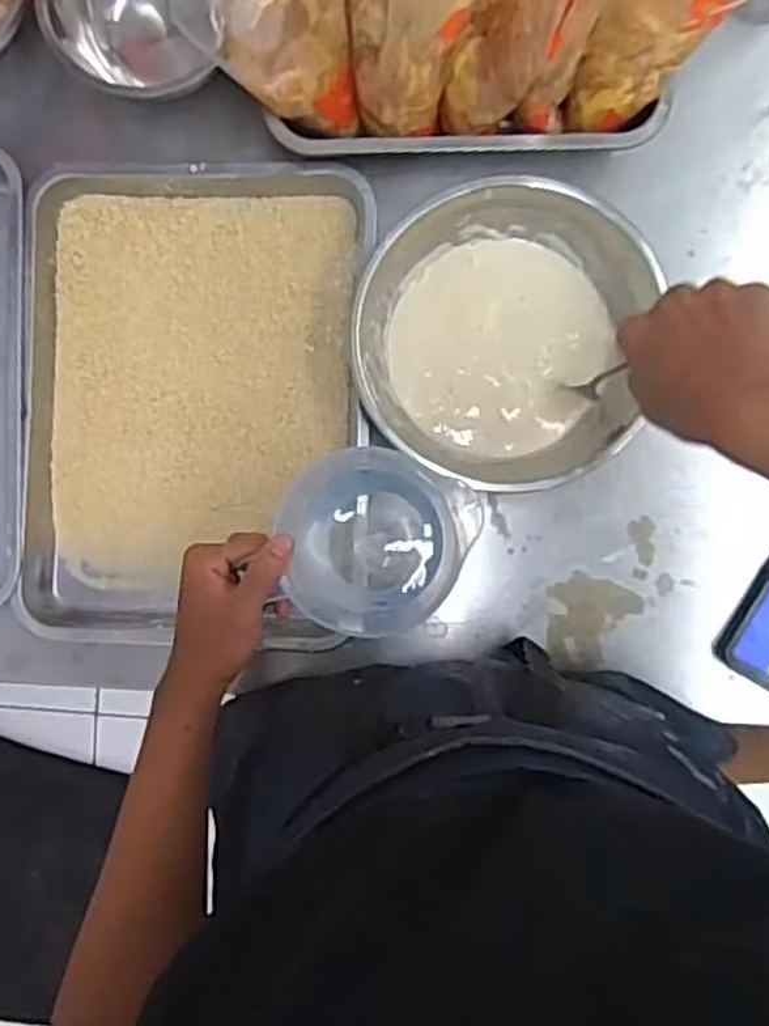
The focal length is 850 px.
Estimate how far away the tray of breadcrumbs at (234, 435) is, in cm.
71.1
